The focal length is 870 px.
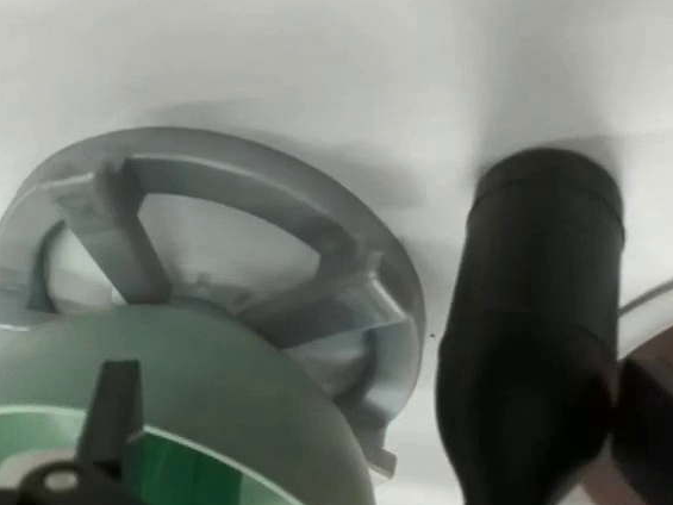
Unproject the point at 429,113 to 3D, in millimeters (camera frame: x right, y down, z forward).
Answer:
(21, -32, 208)

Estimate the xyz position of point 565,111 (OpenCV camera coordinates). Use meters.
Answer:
(0.049, -0.031, 0.201)

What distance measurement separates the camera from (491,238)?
0.190m

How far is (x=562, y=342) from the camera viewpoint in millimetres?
167

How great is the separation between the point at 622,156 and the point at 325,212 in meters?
0.068

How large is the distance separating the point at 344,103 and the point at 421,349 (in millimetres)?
76

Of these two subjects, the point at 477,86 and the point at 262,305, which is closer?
the point at 477,86

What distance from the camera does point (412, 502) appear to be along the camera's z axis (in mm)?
316

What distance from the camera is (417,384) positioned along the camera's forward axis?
27.3 centimetres

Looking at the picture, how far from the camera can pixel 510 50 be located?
7.65 inches

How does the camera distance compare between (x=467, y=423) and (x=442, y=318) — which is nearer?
(x=467, y=423)

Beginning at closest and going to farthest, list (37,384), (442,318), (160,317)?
(37,384), (160,317), (442,318)

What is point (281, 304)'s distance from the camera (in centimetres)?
22.8

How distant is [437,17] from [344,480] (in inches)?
4.14

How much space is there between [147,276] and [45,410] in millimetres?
56

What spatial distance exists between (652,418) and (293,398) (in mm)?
83

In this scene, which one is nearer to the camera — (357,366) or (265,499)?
(265,499)

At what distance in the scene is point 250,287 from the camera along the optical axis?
0.774 ft

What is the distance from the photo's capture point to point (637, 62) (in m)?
0.191

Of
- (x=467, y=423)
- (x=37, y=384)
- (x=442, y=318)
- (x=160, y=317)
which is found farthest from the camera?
(x=442, y=318)

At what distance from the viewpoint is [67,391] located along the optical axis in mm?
181

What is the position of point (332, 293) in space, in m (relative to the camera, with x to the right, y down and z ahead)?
(-0.001, 0.010, 0.218)

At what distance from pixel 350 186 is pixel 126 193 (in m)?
0.057
